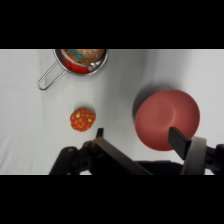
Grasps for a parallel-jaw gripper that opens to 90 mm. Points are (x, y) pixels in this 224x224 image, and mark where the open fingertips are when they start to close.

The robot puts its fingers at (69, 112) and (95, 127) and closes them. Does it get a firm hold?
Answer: Yes

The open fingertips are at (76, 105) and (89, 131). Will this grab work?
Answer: Yes

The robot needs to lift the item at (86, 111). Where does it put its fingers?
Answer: [[70, 109], [95, 126]]

